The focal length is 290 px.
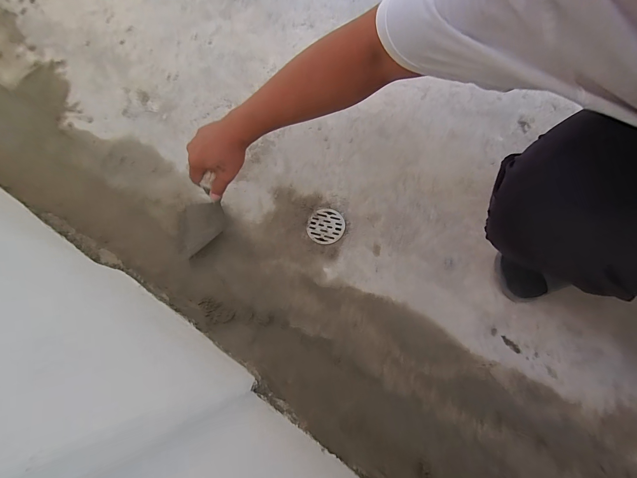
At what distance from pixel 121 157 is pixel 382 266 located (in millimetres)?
614

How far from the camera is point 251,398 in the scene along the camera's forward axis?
1.507 ft

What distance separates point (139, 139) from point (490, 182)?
0.77 m

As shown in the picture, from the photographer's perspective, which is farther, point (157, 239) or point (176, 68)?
point (176, 68)

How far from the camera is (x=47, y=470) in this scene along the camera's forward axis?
1.256 ft

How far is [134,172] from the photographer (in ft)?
2.10

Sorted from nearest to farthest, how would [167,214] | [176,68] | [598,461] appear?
[598,461] → [167,214] → [176,68]

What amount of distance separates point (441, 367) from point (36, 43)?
1242 mm

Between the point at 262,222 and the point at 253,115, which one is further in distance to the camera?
the point at 262,222

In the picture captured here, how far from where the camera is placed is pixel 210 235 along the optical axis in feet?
1.81

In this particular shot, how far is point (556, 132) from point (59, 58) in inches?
43.96

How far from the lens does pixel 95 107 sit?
0.72 metres

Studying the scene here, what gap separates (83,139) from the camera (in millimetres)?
695

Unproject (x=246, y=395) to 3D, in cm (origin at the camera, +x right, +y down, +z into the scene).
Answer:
(-11.3, 24.5, 45.9)

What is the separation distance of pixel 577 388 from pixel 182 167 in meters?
0.82

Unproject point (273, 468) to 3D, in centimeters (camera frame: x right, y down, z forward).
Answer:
(-6.2, 31.7, 40.5)

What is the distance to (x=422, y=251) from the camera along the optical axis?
55.0cm

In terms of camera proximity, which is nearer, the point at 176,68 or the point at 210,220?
the point at 210,220

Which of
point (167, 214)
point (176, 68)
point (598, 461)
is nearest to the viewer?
point (598, 461)

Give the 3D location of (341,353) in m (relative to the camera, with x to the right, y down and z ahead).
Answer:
(0.039, 0.193, 0.495)

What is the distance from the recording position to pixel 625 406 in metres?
0.45

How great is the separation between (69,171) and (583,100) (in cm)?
87.3

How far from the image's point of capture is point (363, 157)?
627 mm
